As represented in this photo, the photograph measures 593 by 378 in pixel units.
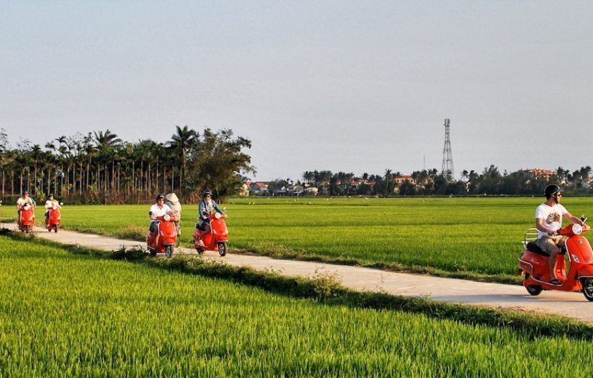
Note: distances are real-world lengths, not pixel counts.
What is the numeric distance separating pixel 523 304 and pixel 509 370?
441cm

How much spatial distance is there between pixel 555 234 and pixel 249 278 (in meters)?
5.49

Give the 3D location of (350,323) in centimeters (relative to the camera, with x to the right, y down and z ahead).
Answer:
(63, 159, 889)

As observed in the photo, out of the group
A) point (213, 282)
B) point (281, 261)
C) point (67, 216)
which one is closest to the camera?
point (213, 282)

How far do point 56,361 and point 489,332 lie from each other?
4513 millimetres

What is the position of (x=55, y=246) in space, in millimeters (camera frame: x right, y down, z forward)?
(-7314, 1759, 22797)

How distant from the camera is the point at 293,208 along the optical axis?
3095 inches

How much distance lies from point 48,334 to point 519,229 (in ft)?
92.1

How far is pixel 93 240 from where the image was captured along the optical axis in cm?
2558

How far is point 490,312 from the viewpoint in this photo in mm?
9492

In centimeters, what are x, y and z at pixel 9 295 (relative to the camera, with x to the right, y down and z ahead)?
(-426, 159, 1115)

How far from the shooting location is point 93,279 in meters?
13.4

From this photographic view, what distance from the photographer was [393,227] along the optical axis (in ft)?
115

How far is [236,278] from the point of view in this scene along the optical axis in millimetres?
14180

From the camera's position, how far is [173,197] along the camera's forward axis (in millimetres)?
19797

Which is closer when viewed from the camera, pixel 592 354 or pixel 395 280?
pixel 592 354

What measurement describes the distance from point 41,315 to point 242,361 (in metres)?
3.73

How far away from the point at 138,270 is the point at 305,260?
14.8 feet

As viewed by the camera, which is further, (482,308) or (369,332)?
(482,308)

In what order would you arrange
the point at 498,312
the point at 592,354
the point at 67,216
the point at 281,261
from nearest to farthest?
the point at 592,354
the point at 498,312
the point at 281,261
the point at 67,216

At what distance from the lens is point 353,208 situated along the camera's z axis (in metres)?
77.7

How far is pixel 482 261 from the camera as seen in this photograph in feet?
55.5

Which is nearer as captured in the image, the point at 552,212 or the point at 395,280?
the point at 552,212
